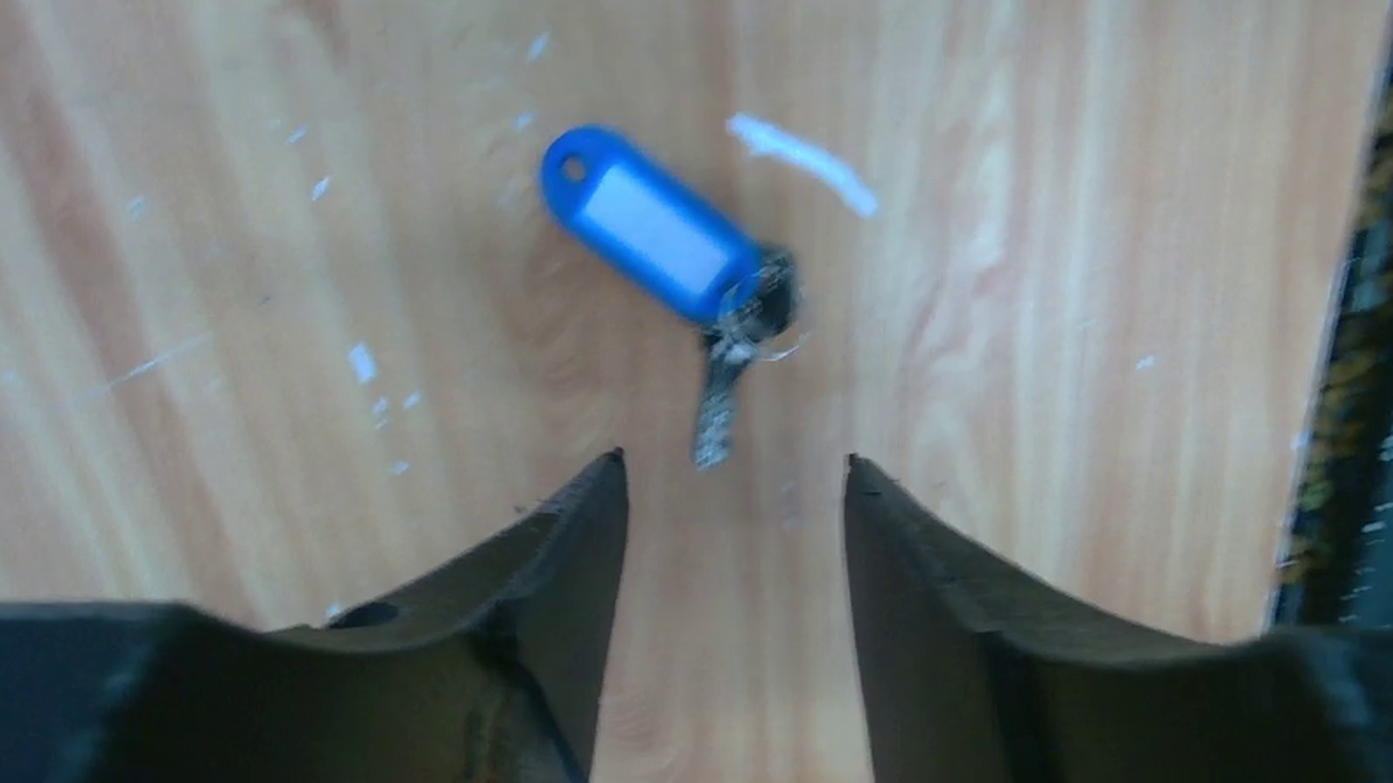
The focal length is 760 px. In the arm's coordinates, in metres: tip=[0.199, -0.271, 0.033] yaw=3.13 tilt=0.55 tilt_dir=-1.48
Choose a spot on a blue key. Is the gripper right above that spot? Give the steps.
Blue key: pixel (617, 200)
Going straight down, the gripper lands at: (742, 423)
Gap right in the image ≈ -0.025 m
Gap up in the image ≈ 0.050 m
Image right, in the arm's axes = (cos(yaw), sin(yaw)) = (cos(3.13), sin(3.13)) = (-1.000, 0.012)
Image up, in the arm's axes = (-sin(yaw), cos(yaw)) = (-0.012, -1.000)
Move = gap right × image right + gap up × image up = -0.025 × (-1.000, 0.012) + 0.050 × (-0.012, -1.000) = (0.024, -0.050) m
New position = tip + move = (0.199, -0.271) + (0.024, -0.050) = (0.223, -0.321) m
Length of the move = √(0.024² + (-0.050)²) = 0.055 m
Lined up (within 0.02 m)? 0.055 ≥ 0.02, so no
